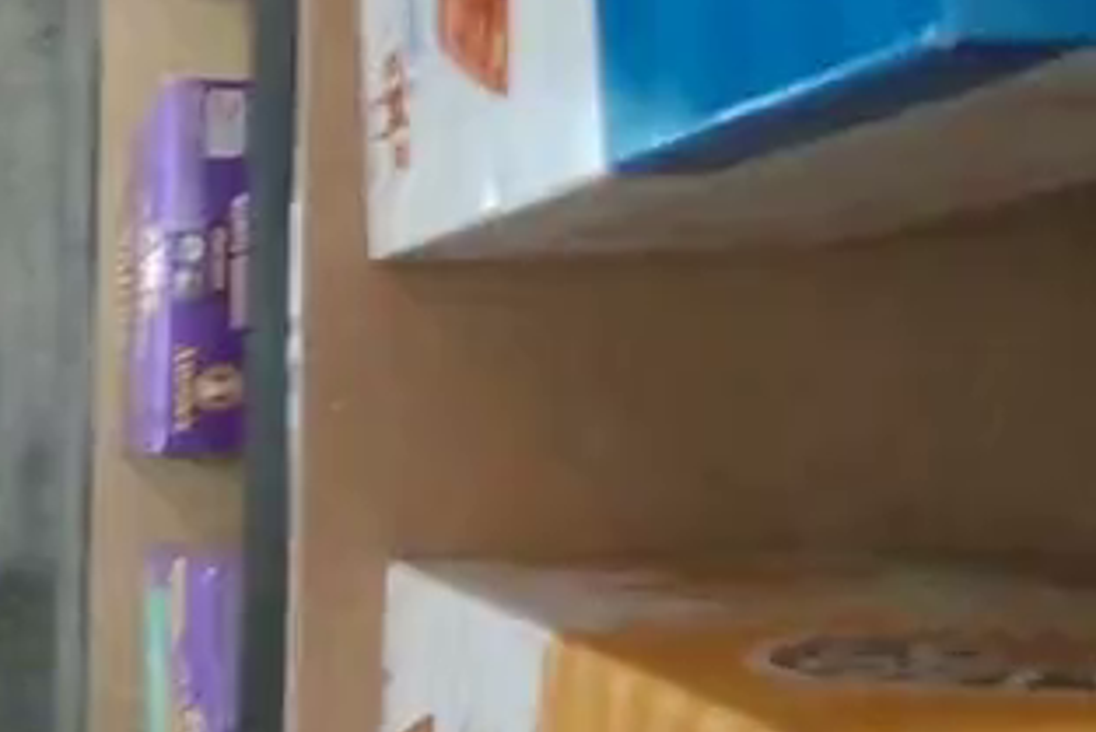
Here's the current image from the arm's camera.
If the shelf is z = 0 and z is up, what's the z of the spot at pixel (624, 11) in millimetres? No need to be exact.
Roughly 142 mm
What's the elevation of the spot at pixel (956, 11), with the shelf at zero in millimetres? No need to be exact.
Roughly 211 mm
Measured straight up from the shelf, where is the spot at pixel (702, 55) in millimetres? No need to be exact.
Roughly 164 mm
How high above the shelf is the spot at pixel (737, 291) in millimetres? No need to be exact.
Roughly 0 mm
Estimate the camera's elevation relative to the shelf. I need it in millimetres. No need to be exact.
Roughly 330 mm
